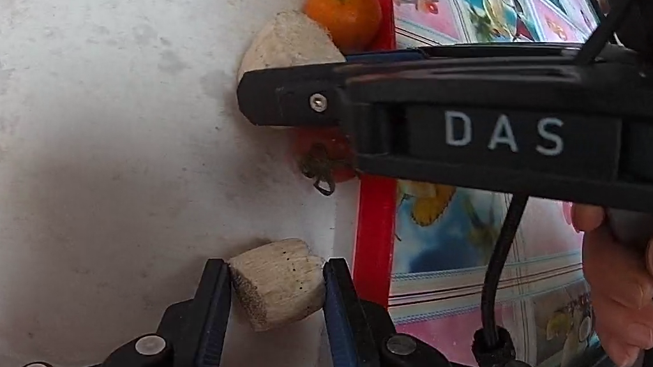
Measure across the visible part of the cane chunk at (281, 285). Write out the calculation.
Physical size ≈ 2.5 cm
Edges: (267, 243), (294, 321)
Size in the image = sqrt((294 - 267)^2 + (321 - 243)^2) = 83 px
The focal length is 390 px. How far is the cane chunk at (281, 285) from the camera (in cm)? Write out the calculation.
Depth = focal length * physical size / size in the image = 390 * 2.5 / 83 = 11.7 cm
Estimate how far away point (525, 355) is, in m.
0.17
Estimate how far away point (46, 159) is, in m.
0.11
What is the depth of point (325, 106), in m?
0.10
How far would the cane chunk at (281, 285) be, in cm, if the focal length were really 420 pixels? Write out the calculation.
Depth = focal length * physical size / size in the image = 420 * 2.5 / 83 = 12.7 cm
